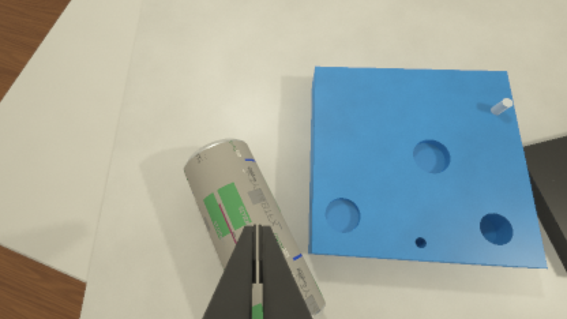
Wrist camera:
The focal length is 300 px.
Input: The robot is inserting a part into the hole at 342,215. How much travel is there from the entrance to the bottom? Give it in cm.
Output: 0.6 cm
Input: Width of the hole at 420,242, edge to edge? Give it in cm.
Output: 0.8 cm
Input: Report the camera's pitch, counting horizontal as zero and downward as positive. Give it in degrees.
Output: 71°
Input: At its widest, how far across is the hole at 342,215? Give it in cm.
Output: 2.5 cm
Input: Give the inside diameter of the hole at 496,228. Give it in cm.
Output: 2.2 cm
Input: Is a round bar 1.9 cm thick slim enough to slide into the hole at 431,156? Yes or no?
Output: Yes
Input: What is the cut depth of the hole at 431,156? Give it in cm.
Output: 0.8 cm
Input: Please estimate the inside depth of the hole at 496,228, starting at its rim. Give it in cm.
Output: 1.7 cm
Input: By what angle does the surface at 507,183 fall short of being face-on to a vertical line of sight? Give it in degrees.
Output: 0°
